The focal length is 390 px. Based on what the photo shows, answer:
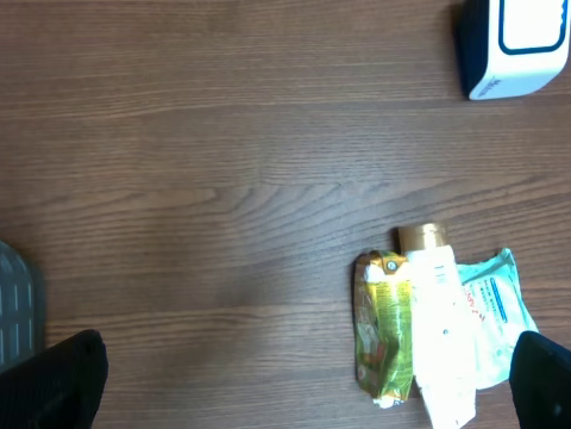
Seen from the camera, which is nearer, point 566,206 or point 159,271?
point 159,271

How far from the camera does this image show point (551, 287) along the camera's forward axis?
419mm

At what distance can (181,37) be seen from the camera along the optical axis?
1.391 feet

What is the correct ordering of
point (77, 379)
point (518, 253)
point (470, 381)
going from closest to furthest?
point (77, 379)
point (470, 381)
point (518, 253)

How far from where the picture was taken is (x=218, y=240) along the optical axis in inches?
15.96

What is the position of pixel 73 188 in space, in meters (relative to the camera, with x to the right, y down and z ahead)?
(-0.217, -0.026, 0.403)

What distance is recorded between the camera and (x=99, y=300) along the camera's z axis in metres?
0.39

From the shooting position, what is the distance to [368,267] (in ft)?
1.19

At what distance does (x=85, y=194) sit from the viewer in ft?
1.32

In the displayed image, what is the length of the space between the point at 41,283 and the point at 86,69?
0.736ft

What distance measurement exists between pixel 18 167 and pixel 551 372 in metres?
0.47

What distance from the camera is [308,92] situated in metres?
0.43

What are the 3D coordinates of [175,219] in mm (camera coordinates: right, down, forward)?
(-113, 6, 405)

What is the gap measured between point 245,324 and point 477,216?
28.0cm

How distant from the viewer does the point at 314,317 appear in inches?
15.87

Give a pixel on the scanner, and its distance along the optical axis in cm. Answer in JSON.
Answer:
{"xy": [521, 42], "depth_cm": 37.2}

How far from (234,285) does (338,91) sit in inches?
9.41

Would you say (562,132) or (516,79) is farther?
(562,132)
